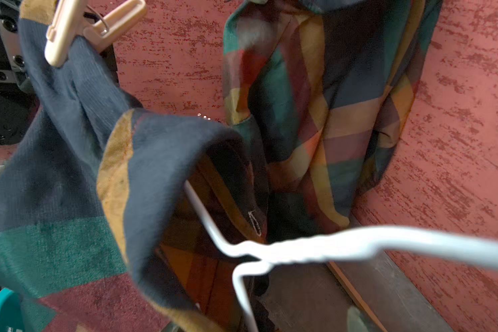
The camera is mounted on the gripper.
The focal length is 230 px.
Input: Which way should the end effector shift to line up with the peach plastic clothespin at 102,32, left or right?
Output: Hmm, left.
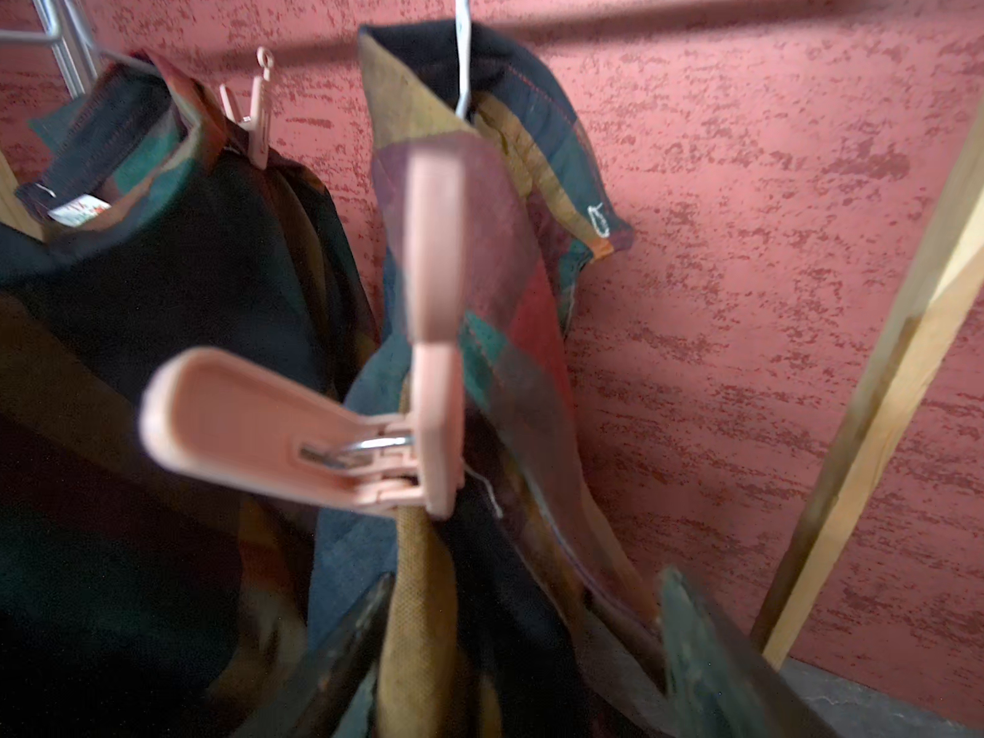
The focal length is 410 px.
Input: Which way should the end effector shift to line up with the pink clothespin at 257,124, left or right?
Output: Hmm, left.
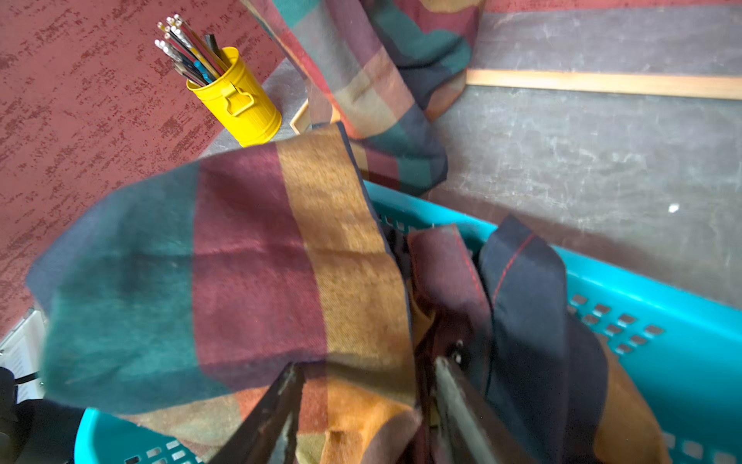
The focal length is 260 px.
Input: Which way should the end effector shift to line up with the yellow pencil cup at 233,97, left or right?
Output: Hmm, left.
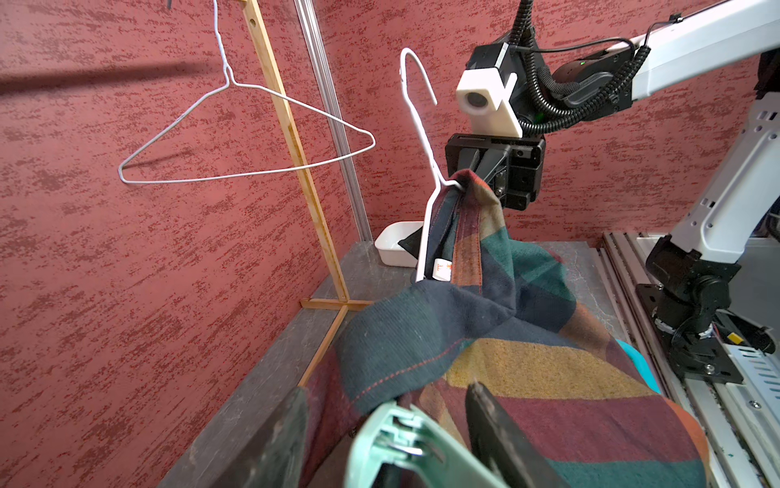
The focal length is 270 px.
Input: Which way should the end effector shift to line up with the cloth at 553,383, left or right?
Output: Hmm, right.
